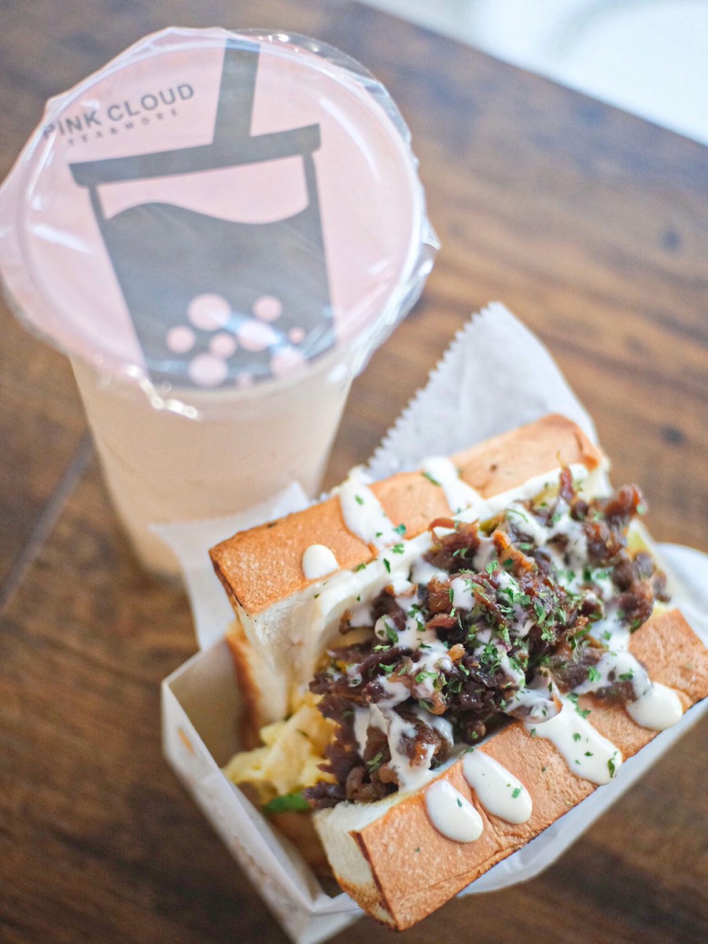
1. Can you tell how far the toasted bread slice located at (x=287, y=540) is from the camera? Tell me briefly.
Estimated at 305 mm.
2. Is the spot at (x=368, y=171) at a shallower depth than the spot at (x=369, y=497)? Return a boolean.
True
3. quick check: the spot at (x=295, y=649) or the spot at (x=65, y=275) closer to cam? Tell me briefly.
the spot at (x=65, y=275)
4. Say the depth of the sandwich filling located at (x=471, y=645). Answer in a sentence.
It's about 291 mm away.
5. Estimate the distance that separates the sandwich filling located at (x=471, y=645) and the toasted bread slice located at (x=287, y=540). Answer in a sentence.
That's roughly 54 mm.
